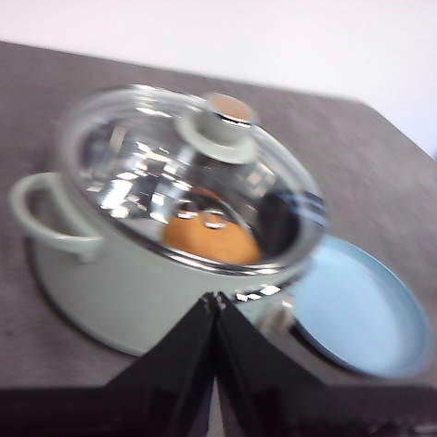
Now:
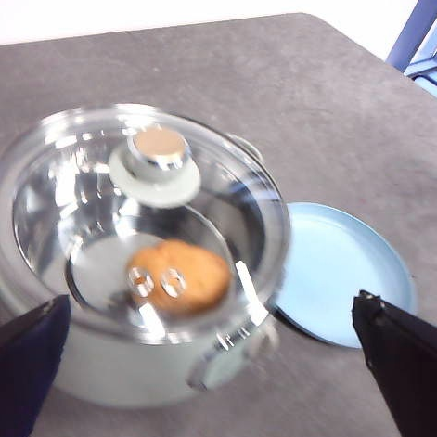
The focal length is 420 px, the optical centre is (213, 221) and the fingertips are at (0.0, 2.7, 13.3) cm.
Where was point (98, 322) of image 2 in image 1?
[139, 231]
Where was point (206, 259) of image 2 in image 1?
[240, 233]
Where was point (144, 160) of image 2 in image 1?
[214, 113]
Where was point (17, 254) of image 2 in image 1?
[78, 174]
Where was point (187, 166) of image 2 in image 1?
[246, 138]
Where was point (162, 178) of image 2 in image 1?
[223, 138]
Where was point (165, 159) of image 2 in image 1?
[232, 118]
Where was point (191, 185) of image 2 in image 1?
[246, 153]
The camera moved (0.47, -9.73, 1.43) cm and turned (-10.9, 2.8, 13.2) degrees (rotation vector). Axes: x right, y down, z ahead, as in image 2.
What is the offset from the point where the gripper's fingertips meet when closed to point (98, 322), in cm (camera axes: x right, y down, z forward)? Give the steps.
In image 1: (139, 231)
Lens distortion: small
Without the rotation = (139, 231) rotated by (10.9, -2.8, -13.2) degrees = (112, 170)
Parallax in y = 170 - 322 = -152 px
Pixels from centre = 170 - 221 = -51 px
Depth = (focal length * move down - pixels from centre * move ahead) / parallax = (420 * (-9.73) - (-51) * 1.43) / (-152) = (-4086.6 - (-72.93)) / (-152) = -4013.67 / (-152) = 26.4 cm
Right of the camera = (x - centre x) * depth / focal length = (98 - 213) * 26.4 / 420 = -7.2 cm
Down from the camera = (y - centre y) * depth / focal length = (322 - 221) * 26.4 / 420 = 6.3 cm
From the fingertips = (right, down, depth) - fingertips = (-7.2, 6.3, 26.4) - (0.0, 2.7, 13.3) = (-7.2, 3.6, 13.1) cm
Between the fingers? no
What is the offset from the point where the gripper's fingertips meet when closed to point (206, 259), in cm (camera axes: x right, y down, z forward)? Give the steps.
In image 1: (240, 233)
Lens distortion: small
Without the rotation = (240, 233) rotated by (10.9, -2.8, -13.2) degrees = (213, 149)
Parallax in y = 149 - 259 = -110 px
Pixels from centre = 149 - 221 = -72 px
Depth = (focal length * move down - pixels from centre * move ahead) / parallax = (420 * (-9.73) - (-72) * 1.43) / (-110) = (-4086.6 - (-102.96)) / (-110) = -3983.64 / (-110) = 36.2 cm
Right of the camera = (x - centre x) * depth / focal length = (206 - 213) * 36.2 / 420 = -0.6 cm
Down from the camera = (y - centre y) * depth / focal length = (259 - 221) * 36.2 / 420 = 3.3 cm
From the fingertips = (right, down, depth) - fingertips = (-0.6, 3.3, 36.2) - (0.0, 2.7, 13.3) = (-0.6, 0.6, 22.9) cm
Between the fingers? no
